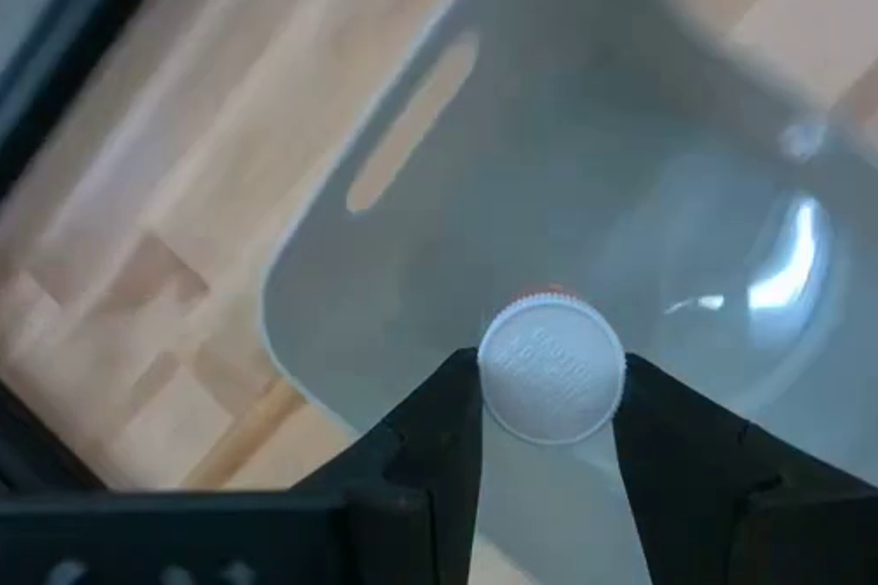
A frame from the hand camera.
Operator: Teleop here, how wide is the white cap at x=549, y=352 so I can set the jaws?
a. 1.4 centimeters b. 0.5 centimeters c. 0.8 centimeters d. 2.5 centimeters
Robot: d
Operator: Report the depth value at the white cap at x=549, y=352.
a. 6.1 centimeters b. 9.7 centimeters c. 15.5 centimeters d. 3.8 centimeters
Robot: b
